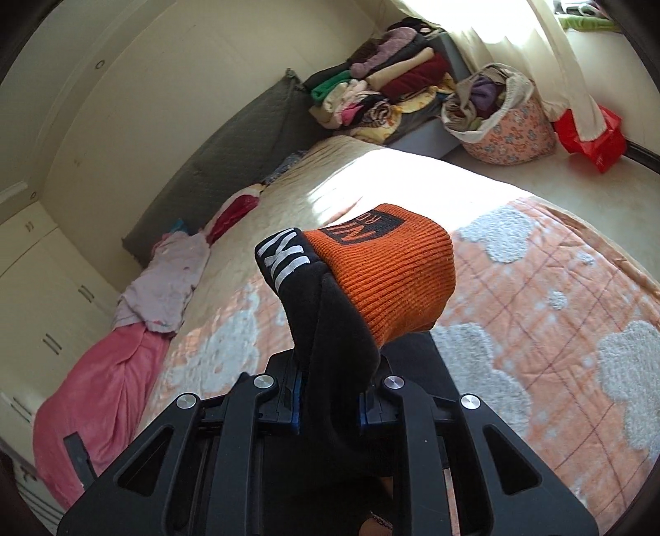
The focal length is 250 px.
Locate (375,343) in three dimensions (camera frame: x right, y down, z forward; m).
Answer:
(0.016, 0.025, 0.083)

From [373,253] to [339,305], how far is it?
2.9cm

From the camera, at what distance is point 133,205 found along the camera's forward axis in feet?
6.08

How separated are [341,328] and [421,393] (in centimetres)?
3.5

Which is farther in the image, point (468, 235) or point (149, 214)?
point (149, 214)

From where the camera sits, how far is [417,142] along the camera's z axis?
1.25m

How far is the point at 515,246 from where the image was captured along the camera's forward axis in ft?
0.76

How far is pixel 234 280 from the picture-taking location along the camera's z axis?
0.75 meters

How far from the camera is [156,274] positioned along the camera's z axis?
103.5cm

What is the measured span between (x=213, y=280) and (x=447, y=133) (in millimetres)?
1457

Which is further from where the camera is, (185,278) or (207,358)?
(185,278)

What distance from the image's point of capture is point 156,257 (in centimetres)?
143.8

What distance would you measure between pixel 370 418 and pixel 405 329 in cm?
4.3

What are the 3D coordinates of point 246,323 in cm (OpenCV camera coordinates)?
(-17.4, 11.3, 51.5)

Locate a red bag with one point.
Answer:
(605, 152)

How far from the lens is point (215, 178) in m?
1.78

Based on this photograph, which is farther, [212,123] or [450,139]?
[212,123]

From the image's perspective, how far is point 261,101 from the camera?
1603mm

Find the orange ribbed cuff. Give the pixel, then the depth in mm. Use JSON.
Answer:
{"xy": [396, 272], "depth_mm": 94}
